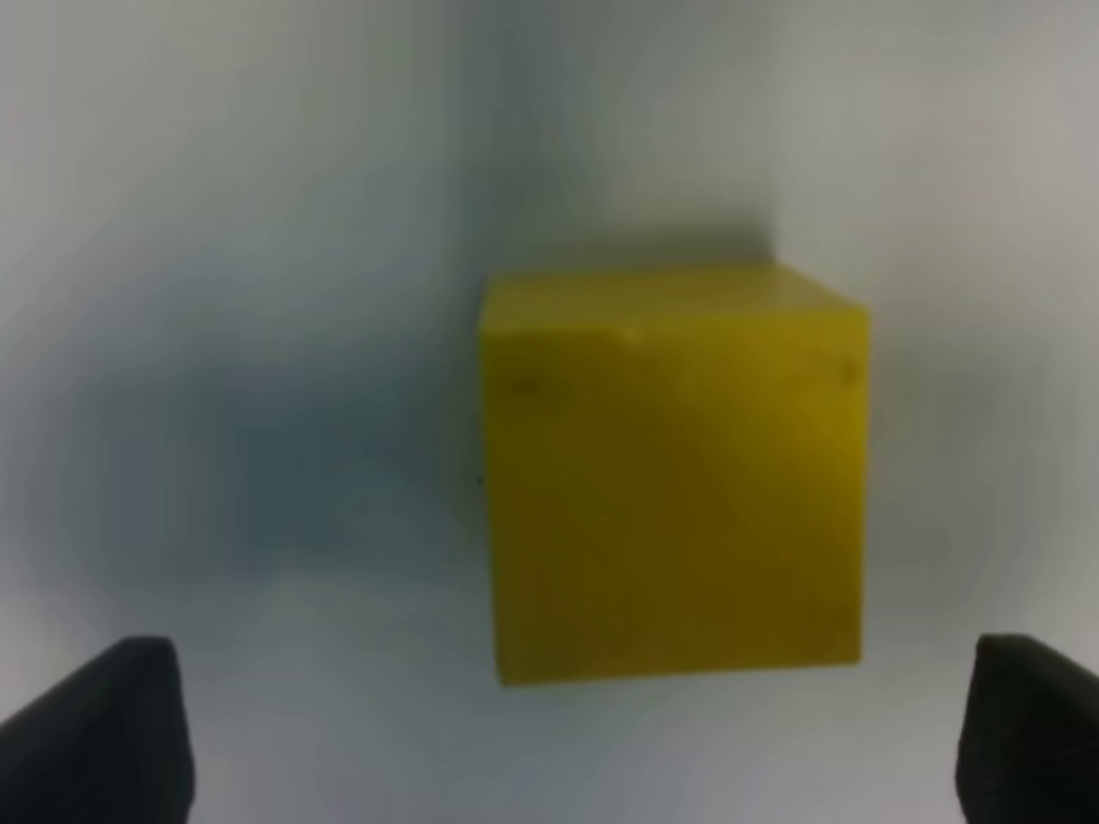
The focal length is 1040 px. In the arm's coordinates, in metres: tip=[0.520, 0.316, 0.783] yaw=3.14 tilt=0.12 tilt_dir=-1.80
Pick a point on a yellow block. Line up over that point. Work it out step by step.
Yellow block: pixel (668, 471)
Going straight down, the gripper lands at: (587, 672)
Gap right in the picture ≈ 0.009 m
Gap up in the picture ≈ 0.027 m
Picture right, in the arm's axes = (cos(yaw), sin(yaw)) = (cos(3.14), sin(3.14)) = (-1.000, 0.002)
Picture up, in the arm's axes = (-sin(yaw), cos(yaw)) = (-0.002, -1.000)
Move = gap right × picture right + gap up × picture up = 0.009 × (-1.000, 0.002) + 0.027 × (-0.002, -1.000) = (-0.009, -0.027) m
Goal = tip + move = (0.520, 0.316) + (-0.009, -0.027) = (0.511, 0.289) m
Length of the move = √((-0.009)² + (-0.027)²) = 0.028 m
Lined up before the move (within 0.02 m)? 0.028 ≥ 0.02, so no
